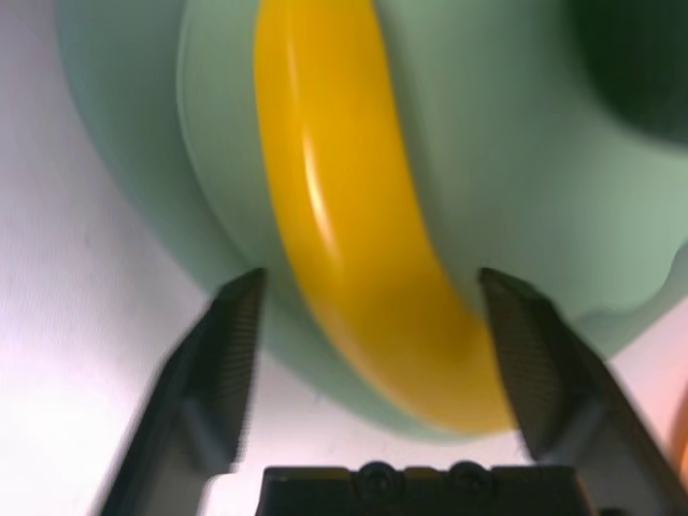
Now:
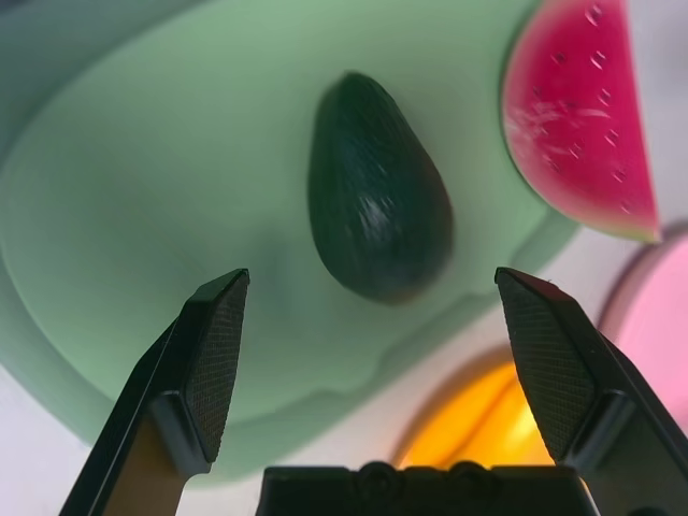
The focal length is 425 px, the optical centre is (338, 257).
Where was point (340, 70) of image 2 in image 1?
out of view
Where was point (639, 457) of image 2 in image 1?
on the gripper
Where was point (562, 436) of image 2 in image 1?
on the gripper
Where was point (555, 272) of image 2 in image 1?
out of view
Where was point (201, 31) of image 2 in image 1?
out of view
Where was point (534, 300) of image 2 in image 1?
on the gripper
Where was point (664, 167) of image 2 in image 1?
out of view
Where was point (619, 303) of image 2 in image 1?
out of view
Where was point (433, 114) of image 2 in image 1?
out of view
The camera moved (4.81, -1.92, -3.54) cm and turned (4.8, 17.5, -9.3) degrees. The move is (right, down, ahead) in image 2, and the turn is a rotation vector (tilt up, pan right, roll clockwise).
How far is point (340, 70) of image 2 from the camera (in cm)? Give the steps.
In image 1: out of view, so can't triangulate
Depth by eye ≈ 17.0 cm
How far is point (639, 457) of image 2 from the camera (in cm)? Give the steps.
In image 1: it moves with the camera, so can't triangulate
Depth by eye ≈ 7.2 cm
